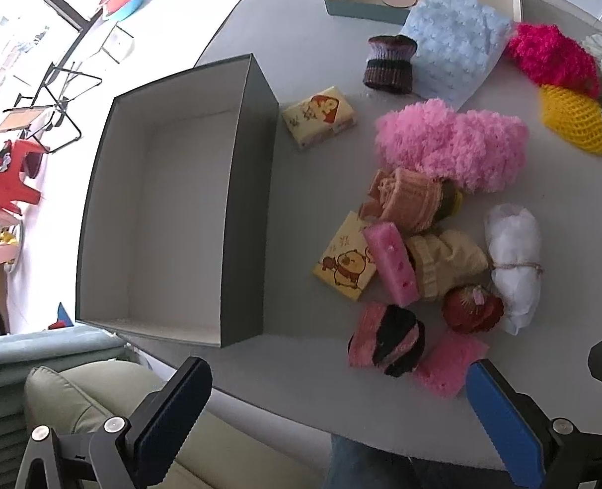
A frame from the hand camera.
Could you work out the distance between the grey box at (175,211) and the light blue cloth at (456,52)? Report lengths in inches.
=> 16.3
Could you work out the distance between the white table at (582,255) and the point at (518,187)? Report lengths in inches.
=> 4.6
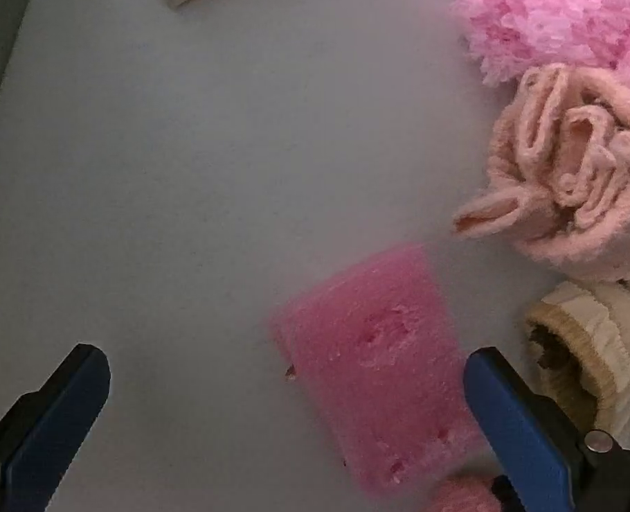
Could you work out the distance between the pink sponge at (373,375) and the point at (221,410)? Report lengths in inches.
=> 1.9
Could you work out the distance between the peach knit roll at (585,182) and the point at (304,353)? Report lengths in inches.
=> 3.6
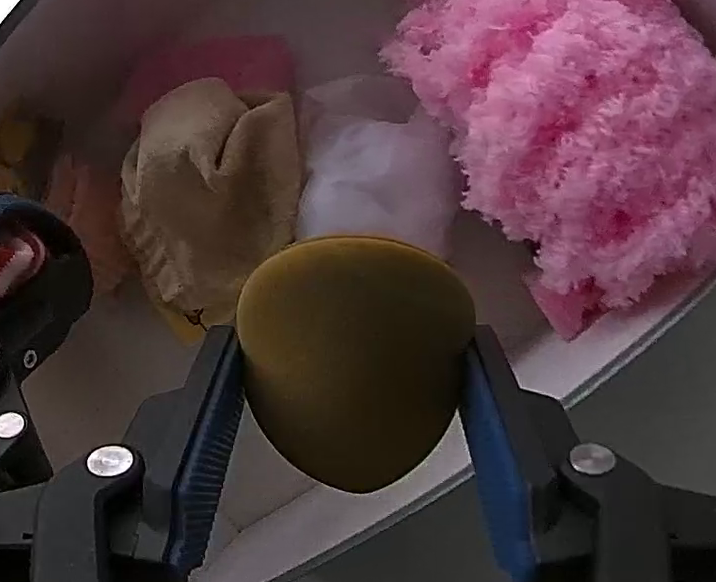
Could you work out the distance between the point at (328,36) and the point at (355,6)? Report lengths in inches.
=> 0.6
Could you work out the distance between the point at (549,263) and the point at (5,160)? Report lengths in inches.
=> 7.4
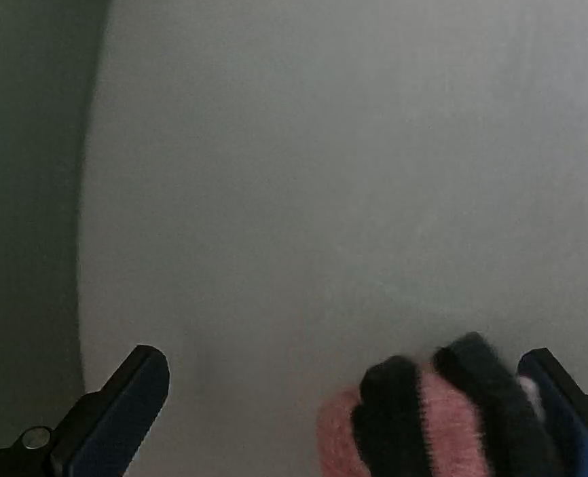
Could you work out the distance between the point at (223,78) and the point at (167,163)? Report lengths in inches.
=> 1.0
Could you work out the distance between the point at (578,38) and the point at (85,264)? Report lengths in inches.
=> 5.9
